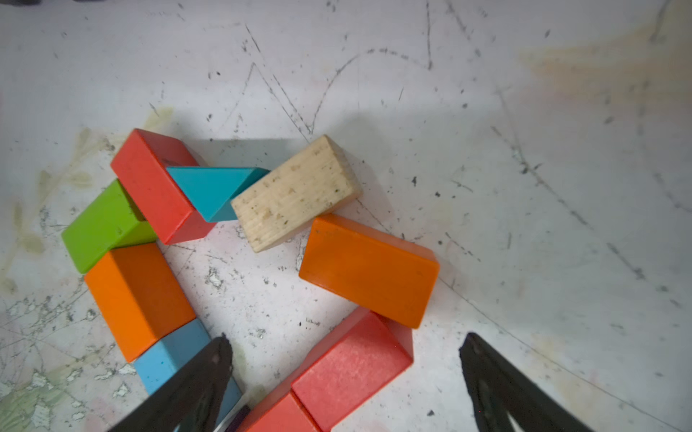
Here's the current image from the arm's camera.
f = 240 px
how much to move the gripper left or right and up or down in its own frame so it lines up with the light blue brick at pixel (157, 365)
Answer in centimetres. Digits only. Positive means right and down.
(-11.1, 5.2)
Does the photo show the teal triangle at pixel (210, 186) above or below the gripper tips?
above
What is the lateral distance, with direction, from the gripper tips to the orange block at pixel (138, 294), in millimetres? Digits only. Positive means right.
-125
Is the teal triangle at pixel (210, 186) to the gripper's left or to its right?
left
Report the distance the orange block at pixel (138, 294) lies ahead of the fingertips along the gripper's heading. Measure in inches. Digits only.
1.9
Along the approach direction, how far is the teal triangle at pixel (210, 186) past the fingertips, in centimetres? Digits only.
5.7
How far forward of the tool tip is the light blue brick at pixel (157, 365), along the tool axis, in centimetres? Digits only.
2.7
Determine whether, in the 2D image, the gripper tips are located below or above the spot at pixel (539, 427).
above
